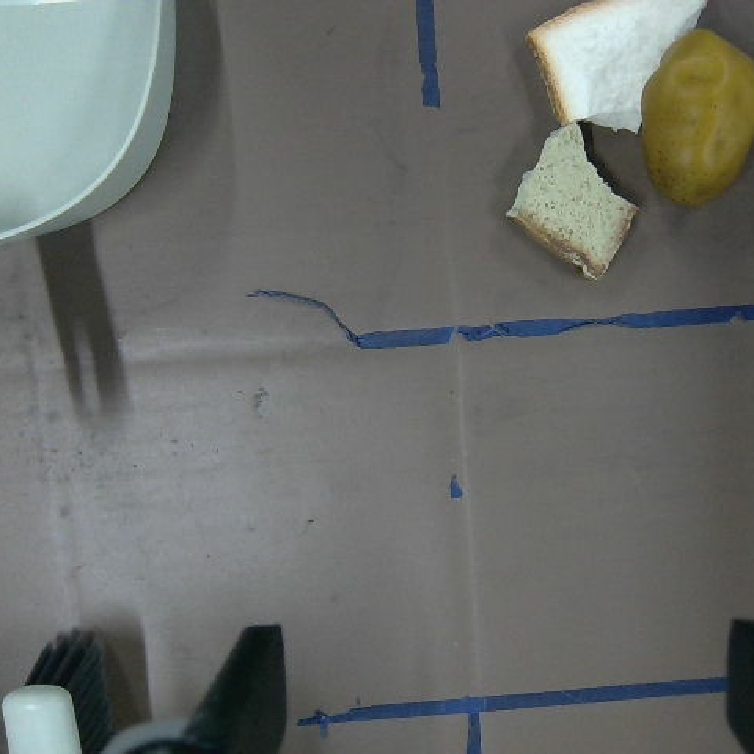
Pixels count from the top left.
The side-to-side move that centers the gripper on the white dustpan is 9 in to the left.
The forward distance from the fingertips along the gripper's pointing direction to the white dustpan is 11 in.
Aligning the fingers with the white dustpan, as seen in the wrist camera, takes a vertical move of 8 in up.
